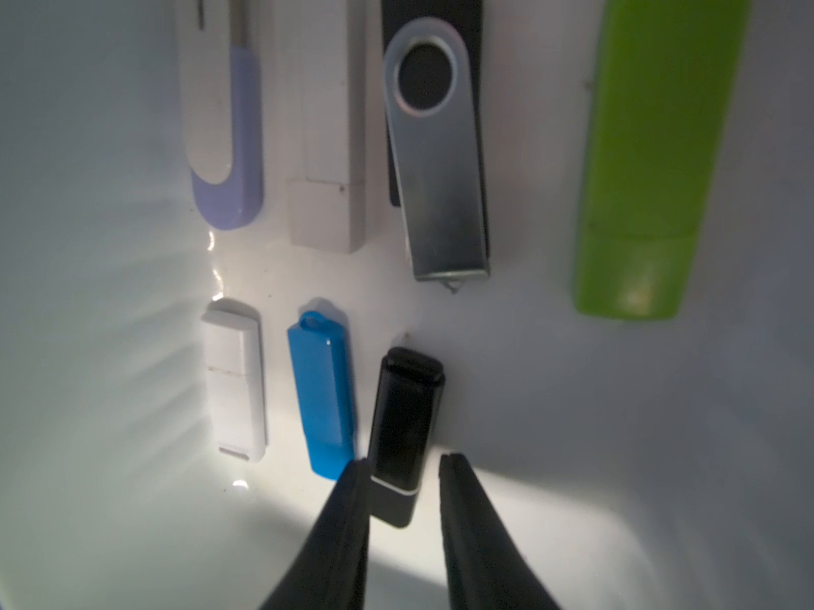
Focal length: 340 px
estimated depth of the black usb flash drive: 9.2cm
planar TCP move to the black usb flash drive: 0.1cm to the right, 1.8cm up
